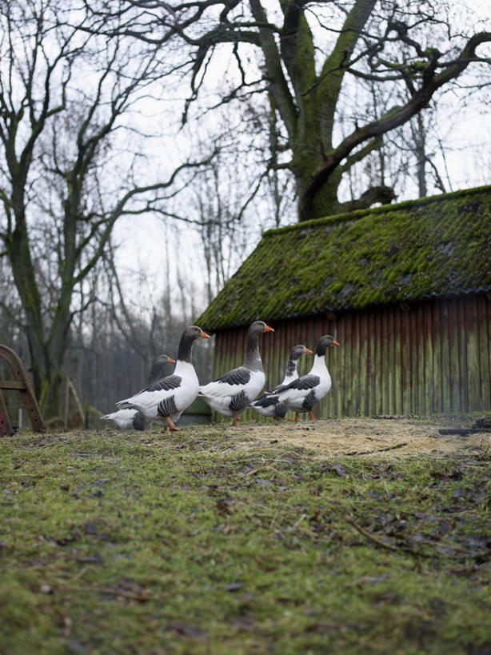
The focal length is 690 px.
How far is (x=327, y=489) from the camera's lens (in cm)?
630

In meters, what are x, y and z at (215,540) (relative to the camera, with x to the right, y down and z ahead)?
(-0.21, 1.49, 4.84)

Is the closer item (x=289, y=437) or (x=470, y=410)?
(x=289, y=437)

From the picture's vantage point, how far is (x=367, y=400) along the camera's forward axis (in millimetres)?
15805

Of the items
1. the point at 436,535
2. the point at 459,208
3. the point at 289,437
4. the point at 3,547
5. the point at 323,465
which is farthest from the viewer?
the point at 459,208

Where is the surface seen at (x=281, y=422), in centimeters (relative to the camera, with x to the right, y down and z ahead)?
(60, 160, 1162)

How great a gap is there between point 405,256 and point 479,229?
68.5 inches

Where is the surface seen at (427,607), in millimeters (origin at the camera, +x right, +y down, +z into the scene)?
(1025, 1577, 3896)

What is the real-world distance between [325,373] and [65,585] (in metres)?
9.20

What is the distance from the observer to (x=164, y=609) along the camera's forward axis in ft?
12.2

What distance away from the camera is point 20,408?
2500 centimetres

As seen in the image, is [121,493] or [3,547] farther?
[121,493]

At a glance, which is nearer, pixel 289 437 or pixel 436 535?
pixel 436 535

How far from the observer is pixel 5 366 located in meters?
35.7

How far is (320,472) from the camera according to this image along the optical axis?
688cm

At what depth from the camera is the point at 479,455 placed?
748 centimetres

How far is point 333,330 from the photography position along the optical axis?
54.4 ft

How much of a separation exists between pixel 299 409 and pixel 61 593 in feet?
29.2

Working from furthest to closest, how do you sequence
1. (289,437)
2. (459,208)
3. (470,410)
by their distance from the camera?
(459,208) > (470,410) > (289,437)

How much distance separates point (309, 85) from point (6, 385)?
17.4 metres

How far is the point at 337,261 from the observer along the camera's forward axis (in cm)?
1769

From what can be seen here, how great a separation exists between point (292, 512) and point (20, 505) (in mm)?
2170

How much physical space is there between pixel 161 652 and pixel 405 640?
1.23 meters
